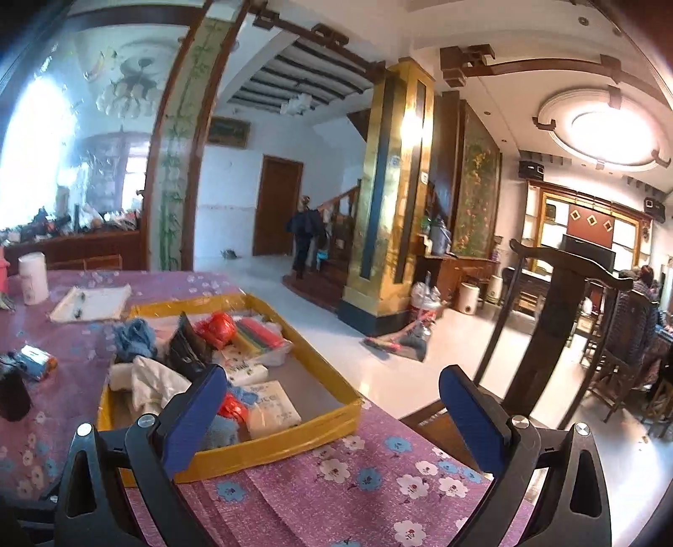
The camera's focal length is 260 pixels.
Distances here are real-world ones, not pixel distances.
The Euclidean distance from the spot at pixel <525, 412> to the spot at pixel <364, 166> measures 2.19 metres.
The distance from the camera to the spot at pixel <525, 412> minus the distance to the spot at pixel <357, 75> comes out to -1.97 metres.
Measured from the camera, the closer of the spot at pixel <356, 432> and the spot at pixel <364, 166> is the spot at pixel <356, 432>.
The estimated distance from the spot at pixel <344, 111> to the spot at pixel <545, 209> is 4.06 metres.
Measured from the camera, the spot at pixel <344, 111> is 3.77 metres away.
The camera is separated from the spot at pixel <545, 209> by 3.33 metres.
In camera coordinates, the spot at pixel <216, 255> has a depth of 4.37 metres.
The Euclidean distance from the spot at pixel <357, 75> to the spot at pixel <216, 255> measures 3.77 metres.
